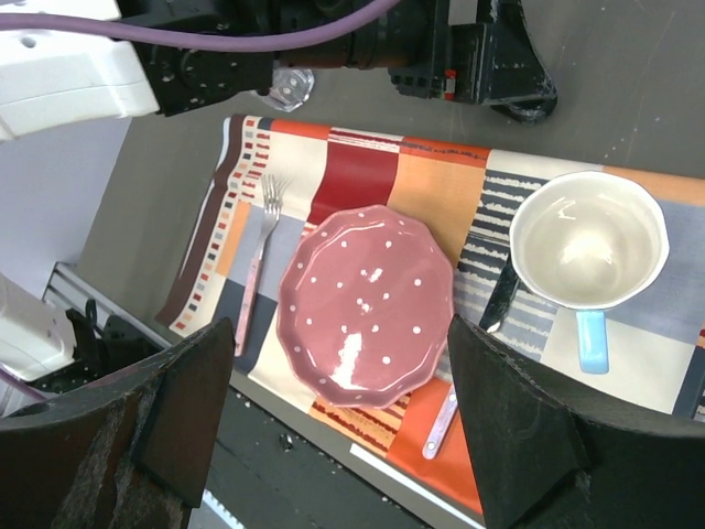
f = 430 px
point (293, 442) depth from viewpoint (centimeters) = 45.1
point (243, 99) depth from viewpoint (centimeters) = 58.5
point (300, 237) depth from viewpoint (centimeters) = 49.4
